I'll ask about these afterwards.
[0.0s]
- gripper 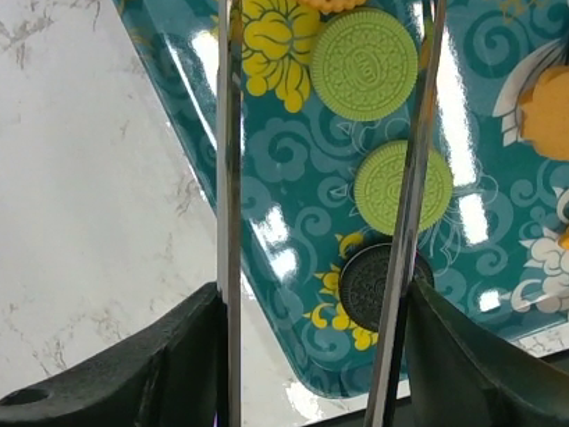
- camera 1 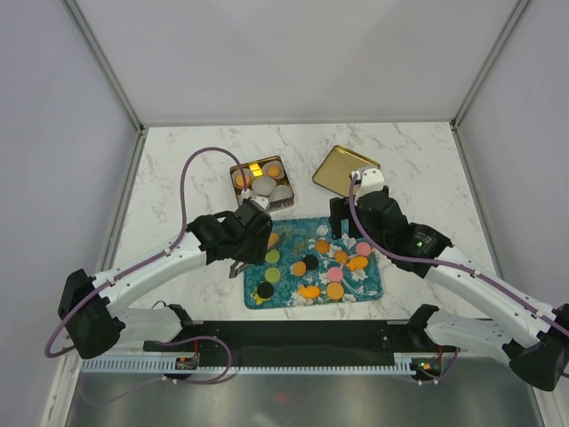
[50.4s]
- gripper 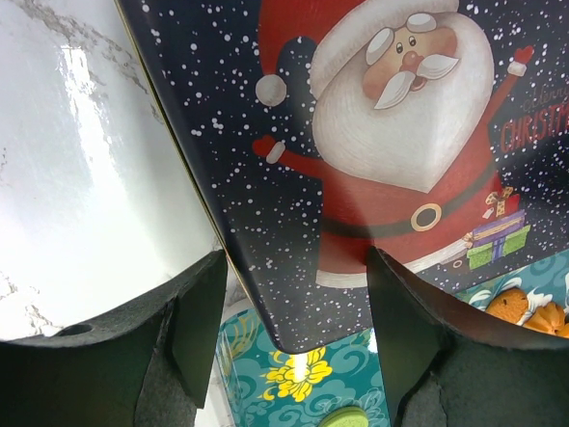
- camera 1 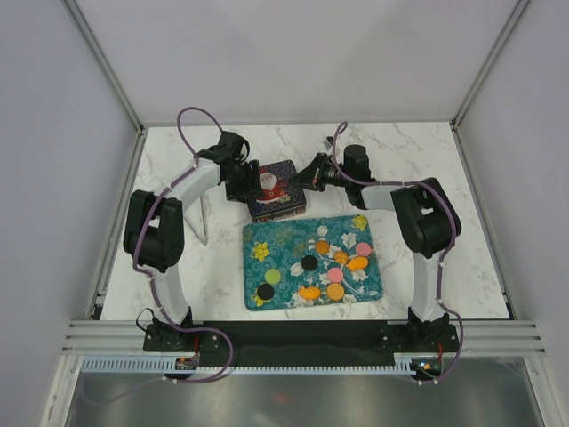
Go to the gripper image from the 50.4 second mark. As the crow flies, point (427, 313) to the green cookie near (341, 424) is 26.5 cm.
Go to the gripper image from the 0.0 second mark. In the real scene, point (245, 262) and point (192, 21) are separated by 10.6 cm, point to point.
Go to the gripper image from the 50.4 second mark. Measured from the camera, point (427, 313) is 8.4 cm away.
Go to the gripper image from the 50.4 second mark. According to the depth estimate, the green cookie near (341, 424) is 30.3 cm from the camera.
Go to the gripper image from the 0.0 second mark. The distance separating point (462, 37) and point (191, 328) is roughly 17.9 cm.
